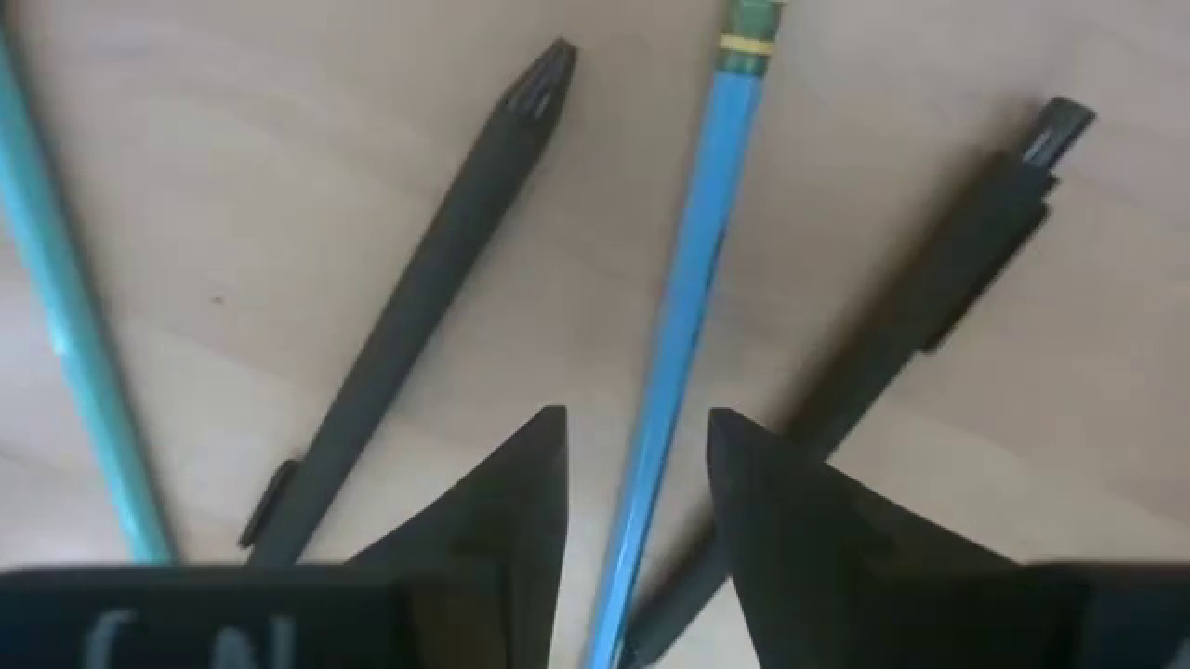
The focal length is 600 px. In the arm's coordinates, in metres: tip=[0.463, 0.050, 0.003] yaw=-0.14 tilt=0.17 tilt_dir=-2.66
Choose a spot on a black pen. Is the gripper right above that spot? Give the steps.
Black pen: at (523, 121)
Going straight down, the gripper lands at: (652, 411)
Error right in the picture ≈ -0.023 m
Error up in the picture ≈ 0.052 m
Picture right, in the arm's axes = (cos(yaw), sin(yaw)) = (cos(-0.14), sin(-0.14)) = (0.990, -0.140)
Picture up, in the arm's axes = (-sin(yaw), cos(yaw)) = (0.140, 0.990)
Move = error right × picture right + error up × picture up = -0.023 × (0.990, -0.140) + 0.052 × (0.140, 0.990) = (-0.015, 0.055) m
Target = tip + move = (0.463, 0.050) + (-0.015, 0.055) = (0.448, 0.105) m
Distance to move = √((-0.015)² + 0.055²) = 0.057 m
Lined up (within 0.02 m)? 0.057 ≥ 0.02, so no
